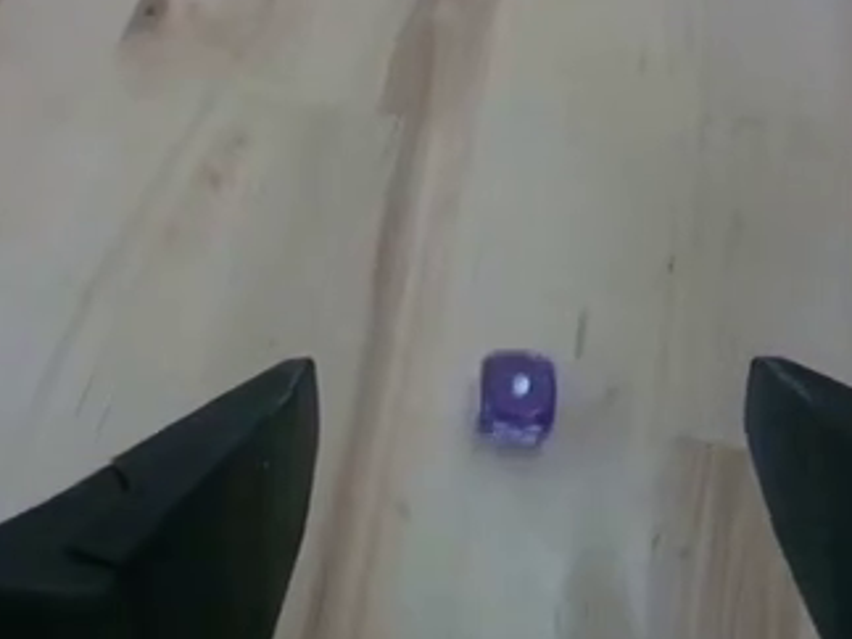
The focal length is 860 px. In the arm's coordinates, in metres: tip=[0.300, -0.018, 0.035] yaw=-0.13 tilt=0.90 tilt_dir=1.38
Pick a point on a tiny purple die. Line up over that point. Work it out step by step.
Tiny purple die: pixel (513, 400)
Going straight down, the gripper lands at: (496, 494)
Gap right in the picture ≈ 0.002 m
Gap up in the picture ≈ 0.013 m
Picture right, in the arm's axes = (cos(yaw), sin(yaw)) = (cos(-0.13), sin(-0.13)) = (0.992, -0.130)
Picture up, in the arm's axes = (-sin(yaw), cos(yaw)) = (0.130, 0.992)
Move = gap right × picture right + gap up × picture up = 0.002 × (0.992, -0.130) + 0.013 × (0.130, 0.992) = (0.004, 0.013) m
Goal = tip + move = (0.300, -0.018) + (0.004, 0.013) = (0.304, -0.005) m
Length of the move = √(0.004² + 0.013²) = 0.014 m
Lined up already (within 0.02 m)? 0.014 < 0.02, so yes
